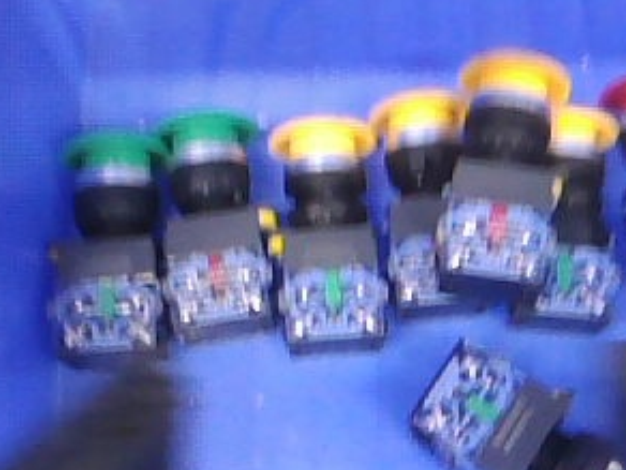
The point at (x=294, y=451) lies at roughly 35.7 centimeters from the camera.
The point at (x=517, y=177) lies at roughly 33.0 centimeters from the camera.
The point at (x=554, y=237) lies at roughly 32.4 centimeters from the camera.
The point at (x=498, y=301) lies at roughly 33.9 centimeters from the camera.
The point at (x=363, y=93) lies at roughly 41.5 centimeters from the camera.
